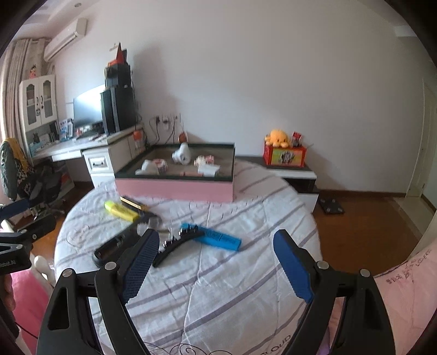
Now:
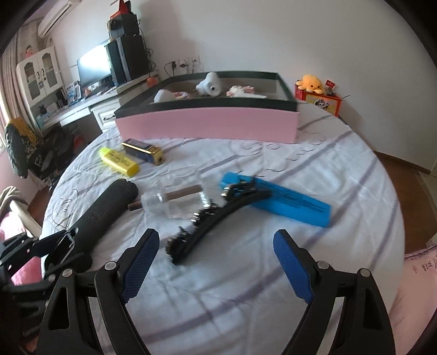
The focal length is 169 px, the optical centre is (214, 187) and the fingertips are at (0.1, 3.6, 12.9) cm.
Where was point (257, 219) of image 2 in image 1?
[197, 247]
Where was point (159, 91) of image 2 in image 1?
[146, 161]
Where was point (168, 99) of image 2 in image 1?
[151, 170]
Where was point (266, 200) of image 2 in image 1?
[201, 237]
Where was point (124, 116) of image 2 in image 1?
[121, 178]
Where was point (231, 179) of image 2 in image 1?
[185, 226]
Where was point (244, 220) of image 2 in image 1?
[191, 247]
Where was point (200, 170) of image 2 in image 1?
[170, 220]
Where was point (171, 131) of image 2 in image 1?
[152, 193]
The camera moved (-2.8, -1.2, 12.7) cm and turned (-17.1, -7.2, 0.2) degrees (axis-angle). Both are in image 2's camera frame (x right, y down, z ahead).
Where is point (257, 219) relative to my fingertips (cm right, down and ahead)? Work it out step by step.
In image 1: (197, 247)
Lens distortion: too large to triangulate
Estimated depth: about 13.2 cm
Right of the camera = (x - centre x) * depth / focal length = (257 - 214) * 13.2 / 169 = 3.4 cm
Down from the camera = (y - centre y) * depth / focal length = (219 - 187) * 13.2 / 169 = 2.5 cm
Offset = (right, down, depth) - fingertips = (3.4, 2.5, 13.2) - (0.1, 3.6, 12.9) = (3.3, -1.1, 0.3) cm
Between the fingers? maybe
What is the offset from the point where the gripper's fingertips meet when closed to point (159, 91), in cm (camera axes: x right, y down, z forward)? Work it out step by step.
In image 1: (146, 161)
Lens distortion: too large to triangulate
Estimated depth: about 24.9 cm
Right of the camera: about -9.6 cm
Down from the camera: about -16.8 cm
Offset = (right, down, depth) - fingertips = (-9.6, -16.8, 24.9) - (0.1, 3.6, 12.9) = (-9.7, -20.4, 12.0) cm
Between the fingers? no
